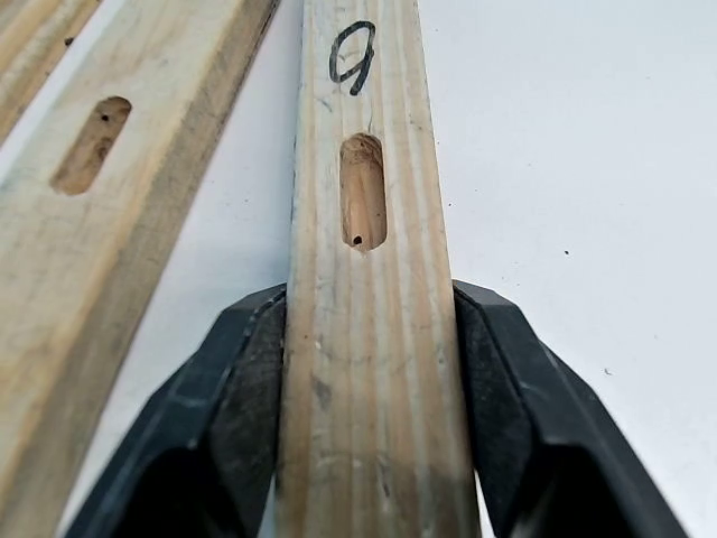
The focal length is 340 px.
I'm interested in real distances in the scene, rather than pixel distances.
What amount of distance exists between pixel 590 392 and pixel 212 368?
66 millimetres

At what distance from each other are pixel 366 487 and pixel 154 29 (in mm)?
162

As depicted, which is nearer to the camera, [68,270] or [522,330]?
[522,330]

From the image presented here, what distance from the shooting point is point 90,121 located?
104mm

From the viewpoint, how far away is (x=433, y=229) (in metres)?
0.09

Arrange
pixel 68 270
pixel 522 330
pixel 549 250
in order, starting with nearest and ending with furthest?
1. pixel 522 330
2. pixel 68 270
3. pixel 549 250

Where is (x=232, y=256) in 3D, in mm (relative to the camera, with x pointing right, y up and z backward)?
(-43, 8, -111)

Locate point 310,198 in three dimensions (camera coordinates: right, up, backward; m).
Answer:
(-0.015, 0.023, -0.095)

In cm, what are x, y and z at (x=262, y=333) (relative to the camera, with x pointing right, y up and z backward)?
(-2.1, -1.1, -7.1)

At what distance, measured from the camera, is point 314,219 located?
9.2 centimetres

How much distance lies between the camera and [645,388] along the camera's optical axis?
3.83 inches

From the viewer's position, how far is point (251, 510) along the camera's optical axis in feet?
0.21

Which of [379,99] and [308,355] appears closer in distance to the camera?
[308,355]

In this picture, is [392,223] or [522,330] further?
[392,223]

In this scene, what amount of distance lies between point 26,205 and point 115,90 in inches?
1.84

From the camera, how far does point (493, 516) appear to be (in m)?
0.06

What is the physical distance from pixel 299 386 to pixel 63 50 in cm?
17.7

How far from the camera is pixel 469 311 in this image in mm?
75

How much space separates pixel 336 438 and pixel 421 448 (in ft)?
0.06

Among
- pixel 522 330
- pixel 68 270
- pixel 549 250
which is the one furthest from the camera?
pixel 549 250

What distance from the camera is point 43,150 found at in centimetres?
9.9

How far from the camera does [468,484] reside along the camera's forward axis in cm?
6.8

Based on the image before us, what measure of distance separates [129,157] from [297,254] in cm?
6.1
